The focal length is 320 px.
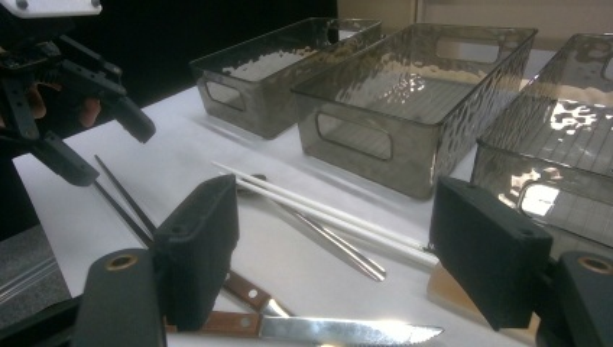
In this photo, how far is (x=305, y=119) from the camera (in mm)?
319

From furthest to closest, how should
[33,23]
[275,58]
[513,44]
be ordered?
[275,58] → [513,44] → [33,23]

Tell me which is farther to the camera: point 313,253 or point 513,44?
point 513,44

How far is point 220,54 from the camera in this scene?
18.14 inches

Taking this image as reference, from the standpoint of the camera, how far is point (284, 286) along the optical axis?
225 millimetres

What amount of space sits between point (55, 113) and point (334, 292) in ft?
4.134

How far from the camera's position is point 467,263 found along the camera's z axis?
0.270 ft

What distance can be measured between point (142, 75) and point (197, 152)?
0.915 meters

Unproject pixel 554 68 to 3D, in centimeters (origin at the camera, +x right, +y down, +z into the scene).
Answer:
(24.4, -10.4, 30.7)

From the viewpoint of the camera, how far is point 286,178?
1.070 feet

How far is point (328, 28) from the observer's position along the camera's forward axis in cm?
55.8

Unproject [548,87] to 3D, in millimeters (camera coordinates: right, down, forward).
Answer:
(246, -88, 316)

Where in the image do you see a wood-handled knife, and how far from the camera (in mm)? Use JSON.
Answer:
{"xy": [347, 330], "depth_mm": 189}

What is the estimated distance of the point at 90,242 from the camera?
0.947 ft

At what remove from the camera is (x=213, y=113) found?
0.461 metres

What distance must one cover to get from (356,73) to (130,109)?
0.252 meters

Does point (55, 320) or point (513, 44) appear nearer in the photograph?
point (55, 320)

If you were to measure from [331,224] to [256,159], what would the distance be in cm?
13.5
